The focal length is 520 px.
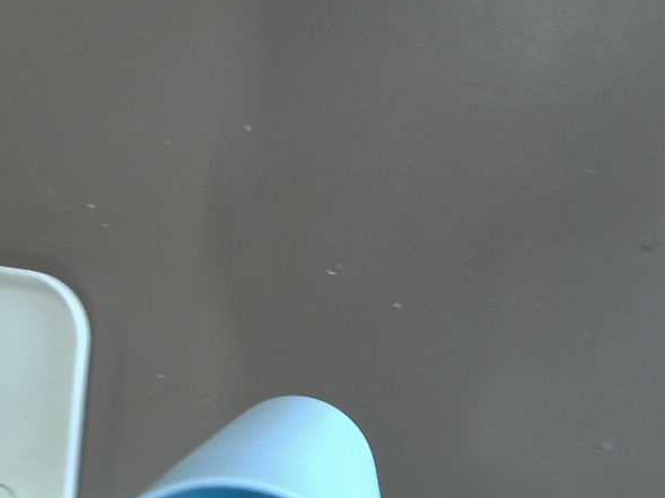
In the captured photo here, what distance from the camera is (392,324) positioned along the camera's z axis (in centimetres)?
25.3

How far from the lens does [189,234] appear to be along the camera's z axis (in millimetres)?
271

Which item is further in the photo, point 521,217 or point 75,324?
point 75,324

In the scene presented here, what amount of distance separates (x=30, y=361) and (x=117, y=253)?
0.077 m

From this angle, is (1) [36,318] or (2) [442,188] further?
(1) [36,318]

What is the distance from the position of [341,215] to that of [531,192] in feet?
0.297

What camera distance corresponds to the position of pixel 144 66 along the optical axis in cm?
27.5

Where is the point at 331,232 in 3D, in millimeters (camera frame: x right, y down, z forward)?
(-1, -8, 259)

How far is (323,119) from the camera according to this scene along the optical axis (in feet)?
0.853

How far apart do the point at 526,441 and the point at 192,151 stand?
217 millimetres

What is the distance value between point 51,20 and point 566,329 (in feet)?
1.019

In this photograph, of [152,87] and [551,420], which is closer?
[551,420]

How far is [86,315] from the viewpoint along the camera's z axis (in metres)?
0.279

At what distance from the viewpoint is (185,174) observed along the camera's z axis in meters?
0.271

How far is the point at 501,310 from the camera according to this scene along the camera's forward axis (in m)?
0.245

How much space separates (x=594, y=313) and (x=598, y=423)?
2.00 inches

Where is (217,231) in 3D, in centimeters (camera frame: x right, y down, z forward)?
(-5.9, -0.9, 26.8)

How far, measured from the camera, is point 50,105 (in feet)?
0.932

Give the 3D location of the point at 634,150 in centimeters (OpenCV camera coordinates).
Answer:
(13.8, -4.5, 23.7)

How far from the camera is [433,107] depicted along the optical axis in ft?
0.825

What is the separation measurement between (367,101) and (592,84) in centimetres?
10.4
